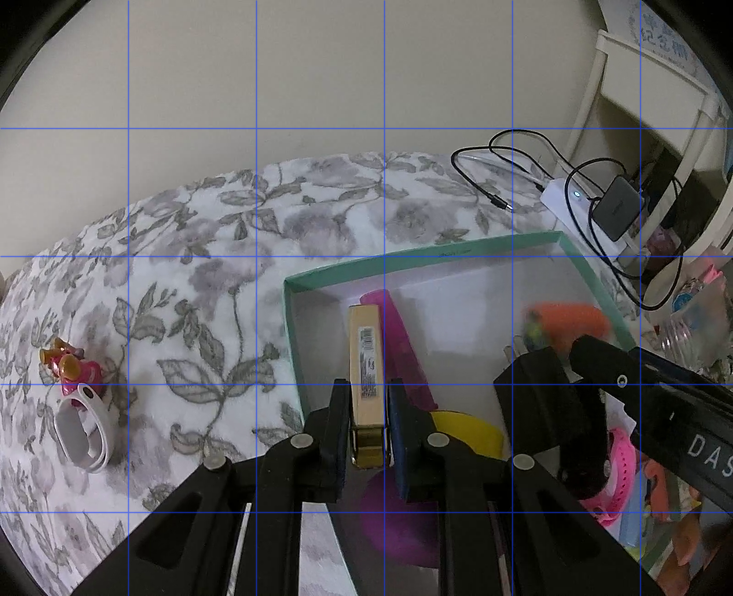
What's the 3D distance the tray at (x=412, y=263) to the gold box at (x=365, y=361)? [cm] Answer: About 8 centimetres.
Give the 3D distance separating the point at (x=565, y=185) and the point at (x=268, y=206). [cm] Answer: About 31 centimetres.
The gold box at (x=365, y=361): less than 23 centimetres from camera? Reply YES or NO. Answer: YES.
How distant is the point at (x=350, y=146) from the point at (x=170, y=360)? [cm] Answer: About 31 centimetres.
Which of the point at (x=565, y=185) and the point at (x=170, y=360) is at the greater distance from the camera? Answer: The point at (x=565, y=185).
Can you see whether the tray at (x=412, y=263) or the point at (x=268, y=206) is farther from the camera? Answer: The point at (x=268, y=206).
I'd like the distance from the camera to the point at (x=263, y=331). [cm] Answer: About 17 centimetres.
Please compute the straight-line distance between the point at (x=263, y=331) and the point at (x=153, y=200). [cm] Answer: About 27 centimetres.
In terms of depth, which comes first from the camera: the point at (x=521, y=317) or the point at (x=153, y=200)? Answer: The point at (x=521, y=317).
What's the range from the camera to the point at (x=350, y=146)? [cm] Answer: About 31 centimetres.
